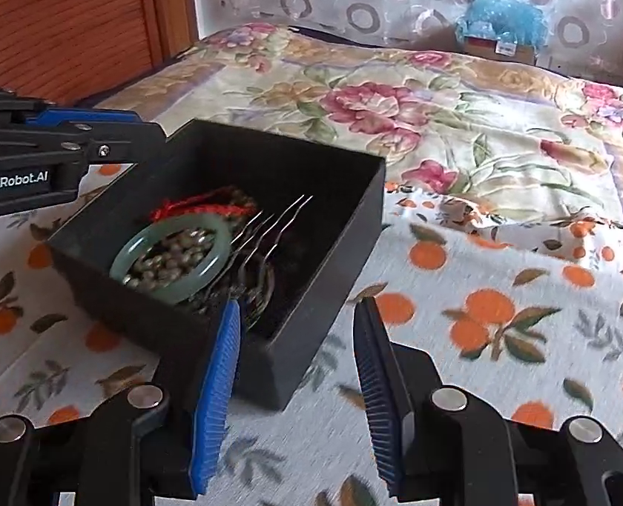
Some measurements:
<question>For this photo, is point (150, 132) or point (54, 458) closer to the camera?</question>
<answer>Point (54, 458).</answer>
<question>I'd like the distance from the camera to point (595, 398). (Unit: metres)</question>
<answer>Roughly 0.184 metres.</answer>
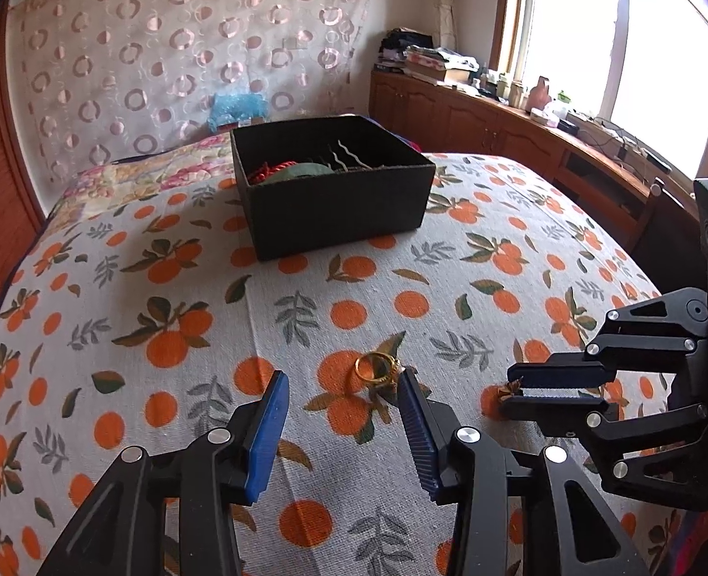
<question>For this photo, is point (444, 243) or point (344, 81) closer to the camera?</question>
<answer>Point (444, 243).</answer>
<question>I'd like the distance from the camera to point (515, 512). (Unit: metres)</question>
<answer>Roughly 0.097 metres.</answer>
